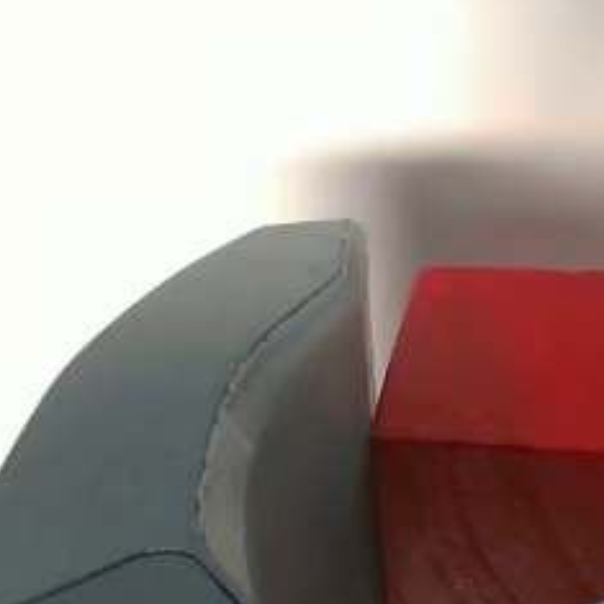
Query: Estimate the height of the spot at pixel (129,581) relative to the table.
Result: 0.108 meters.
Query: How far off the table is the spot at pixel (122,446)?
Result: 0.095 meters.
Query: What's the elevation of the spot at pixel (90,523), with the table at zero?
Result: 0.103 meters.
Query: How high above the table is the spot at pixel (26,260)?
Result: 0.000 meters.
